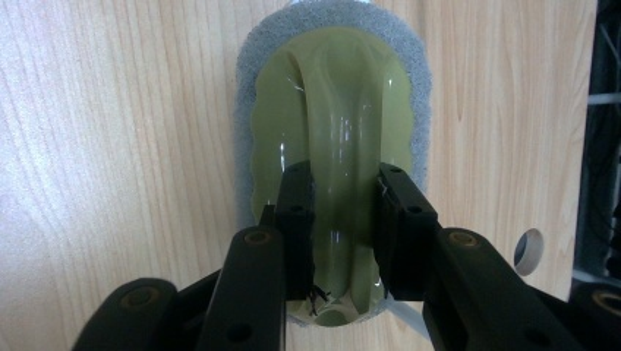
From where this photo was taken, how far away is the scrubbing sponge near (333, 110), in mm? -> About 91 mm.
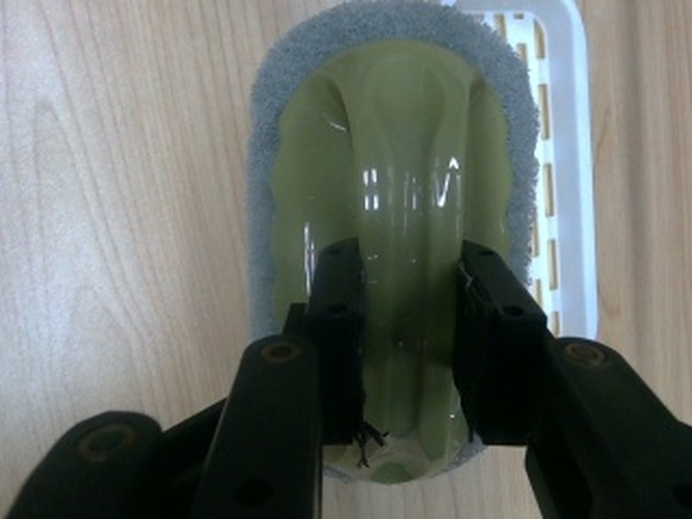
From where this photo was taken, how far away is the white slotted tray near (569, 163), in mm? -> About 189 mm.
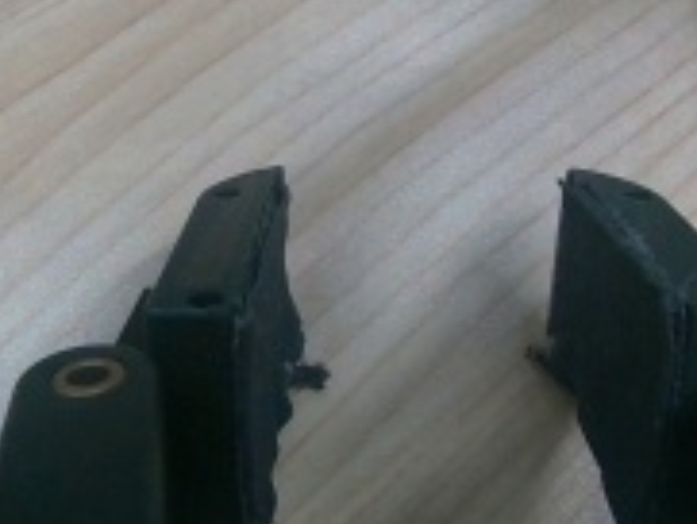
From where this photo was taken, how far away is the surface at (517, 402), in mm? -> About 107 mm.
